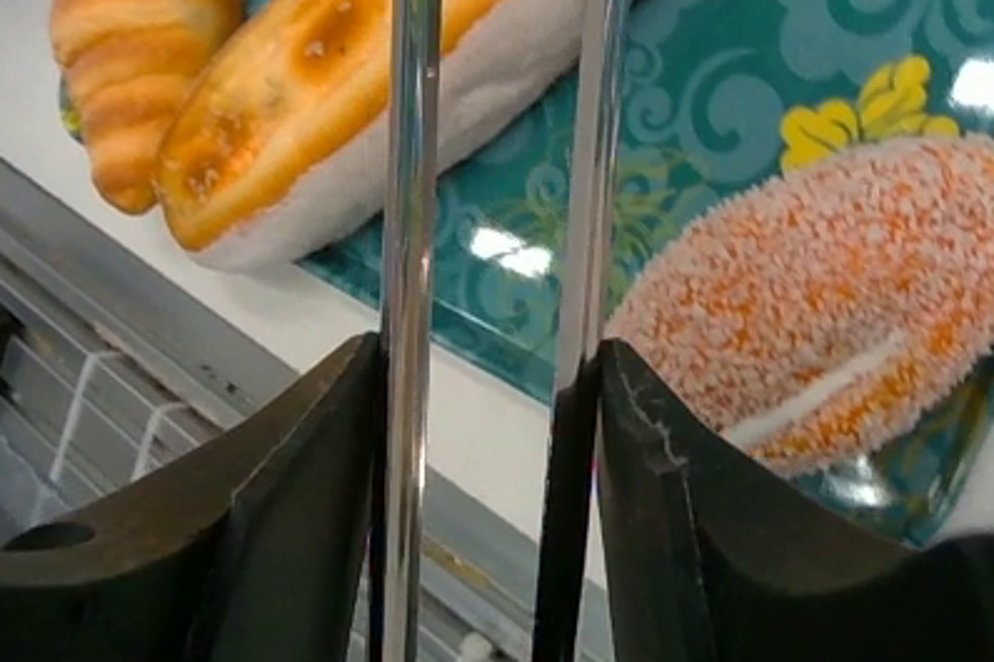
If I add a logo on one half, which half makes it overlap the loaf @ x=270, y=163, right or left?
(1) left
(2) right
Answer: 1
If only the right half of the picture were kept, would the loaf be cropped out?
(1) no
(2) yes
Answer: 2
